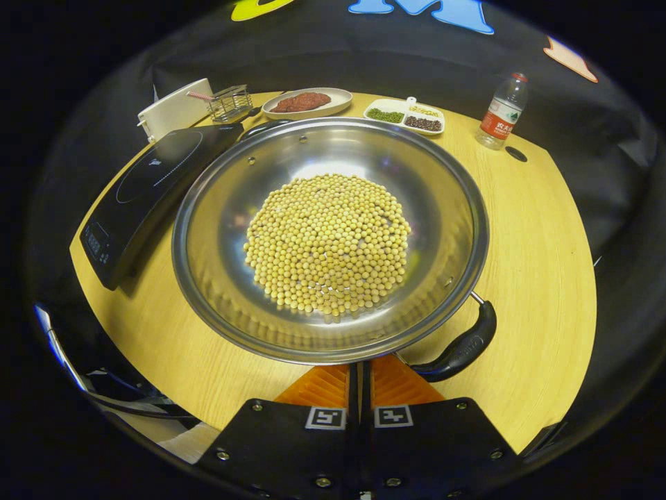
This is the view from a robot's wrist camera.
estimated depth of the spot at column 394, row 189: 215 mm
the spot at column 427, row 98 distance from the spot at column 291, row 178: 486 mm
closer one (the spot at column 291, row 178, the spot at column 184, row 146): the spot at column 291, row 178
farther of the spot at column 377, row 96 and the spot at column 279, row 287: the spot at column 377, row 96
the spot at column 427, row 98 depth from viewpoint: 412 mm
